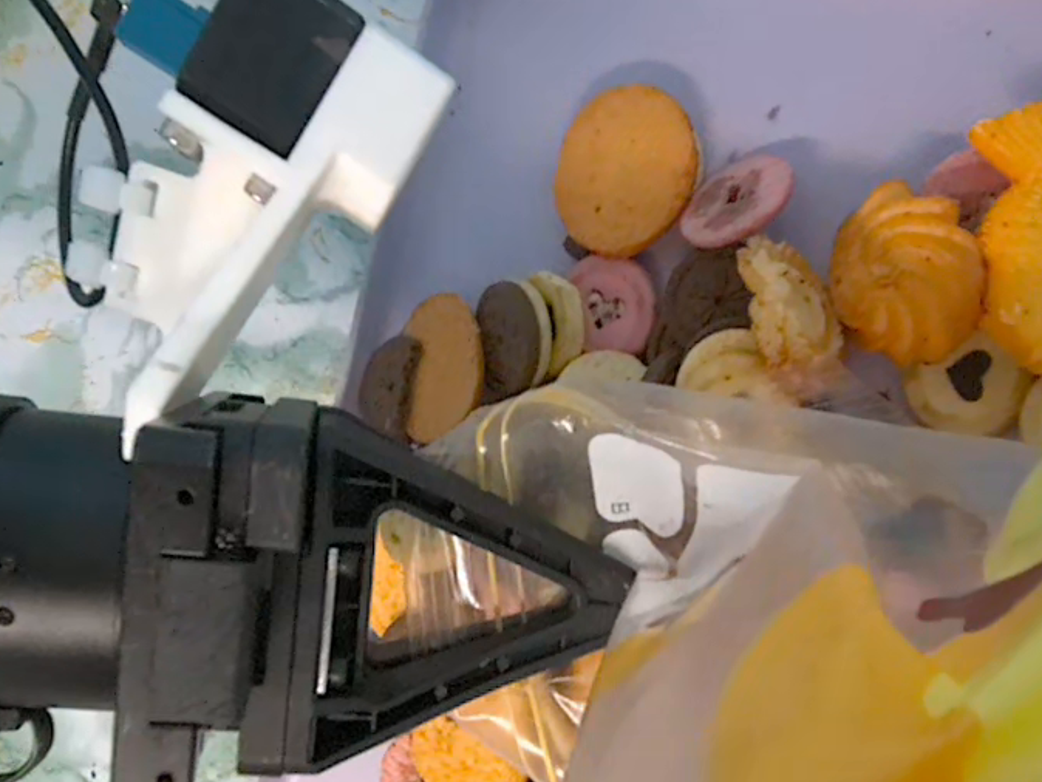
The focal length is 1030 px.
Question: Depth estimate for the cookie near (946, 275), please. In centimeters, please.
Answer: 23.4 centimeters

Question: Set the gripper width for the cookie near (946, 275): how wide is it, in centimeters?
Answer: 3.5 centimeters

